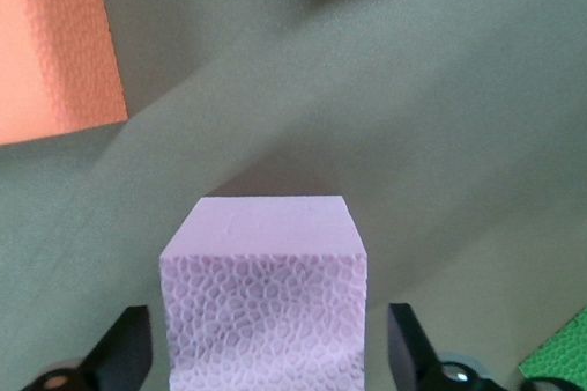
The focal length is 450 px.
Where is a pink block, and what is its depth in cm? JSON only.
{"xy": [264, 273], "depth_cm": 12.9}
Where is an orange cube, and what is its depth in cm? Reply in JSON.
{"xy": [22, 69], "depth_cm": 12.1}
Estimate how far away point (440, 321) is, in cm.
19.8
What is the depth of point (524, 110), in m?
0.18
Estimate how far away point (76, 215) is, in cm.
18.8
